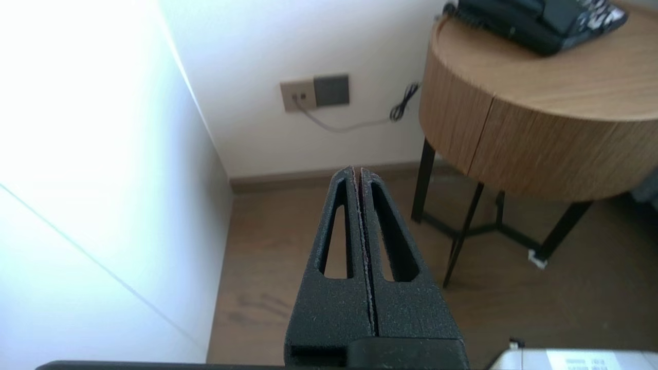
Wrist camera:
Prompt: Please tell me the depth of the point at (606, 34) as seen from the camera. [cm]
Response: 53.5cm

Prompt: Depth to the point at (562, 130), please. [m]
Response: 0.432m

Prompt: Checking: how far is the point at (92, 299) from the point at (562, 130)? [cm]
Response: 66.6cm

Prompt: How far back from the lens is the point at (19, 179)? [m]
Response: 0.348m

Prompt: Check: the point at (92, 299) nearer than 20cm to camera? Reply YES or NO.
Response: NO

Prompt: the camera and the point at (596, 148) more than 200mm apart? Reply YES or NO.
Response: YES

